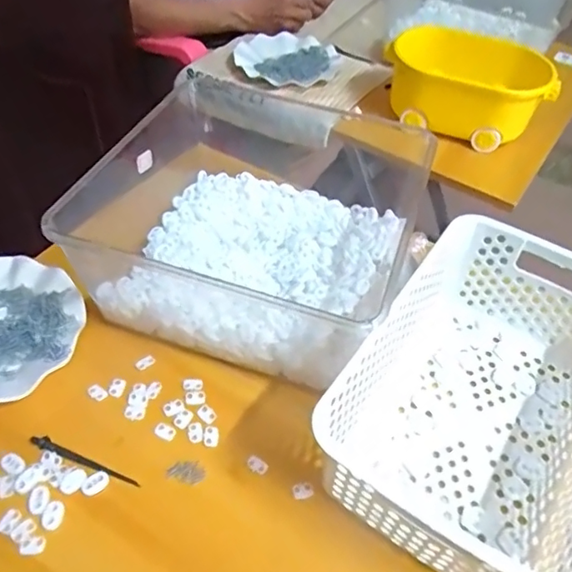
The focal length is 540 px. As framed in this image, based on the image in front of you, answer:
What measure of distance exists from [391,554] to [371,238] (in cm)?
33.4

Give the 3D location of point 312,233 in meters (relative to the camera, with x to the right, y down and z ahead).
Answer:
(0.031, -0.062, 0.635)

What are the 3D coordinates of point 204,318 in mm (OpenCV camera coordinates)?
(-79, 31, 531)

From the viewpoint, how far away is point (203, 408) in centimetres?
50.7

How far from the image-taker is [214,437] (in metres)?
0.49

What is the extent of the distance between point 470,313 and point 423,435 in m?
0.17

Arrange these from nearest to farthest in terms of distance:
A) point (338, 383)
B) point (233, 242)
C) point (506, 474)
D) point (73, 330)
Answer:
point (338, 383) → point (506, 474) → point (73, 330) → point (233, 242)

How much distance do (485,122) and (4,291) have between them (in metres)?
0.69

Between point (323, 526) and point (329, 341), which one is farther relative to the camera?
point (329, 341)

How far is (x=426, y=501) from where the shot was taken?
1.505 feet

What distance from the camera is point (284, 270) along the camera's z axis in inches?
23.30

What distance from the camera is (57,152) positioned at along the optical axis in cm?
90.5

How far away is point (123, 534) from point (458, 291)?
41.1cm

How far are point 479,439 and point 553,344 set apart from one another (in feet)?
0.47

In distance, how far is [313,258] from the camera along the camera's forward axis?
1.963 feet

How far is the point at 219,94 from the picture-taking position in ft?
2.98

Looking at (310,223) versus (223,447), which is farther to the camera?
(310,223)

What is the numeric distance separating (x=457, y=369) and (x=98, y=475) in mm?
352

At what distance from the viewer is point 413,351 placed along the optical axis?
0.56m

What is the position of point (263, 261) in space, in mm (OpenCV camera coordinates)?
(-25, -28, 612)

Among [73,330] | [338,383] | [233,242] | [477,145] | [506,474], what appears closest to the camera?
[338,383]

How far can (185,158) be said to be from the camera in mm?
761

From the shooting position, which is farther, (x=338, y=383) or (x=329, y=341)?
(x=329, y=341)
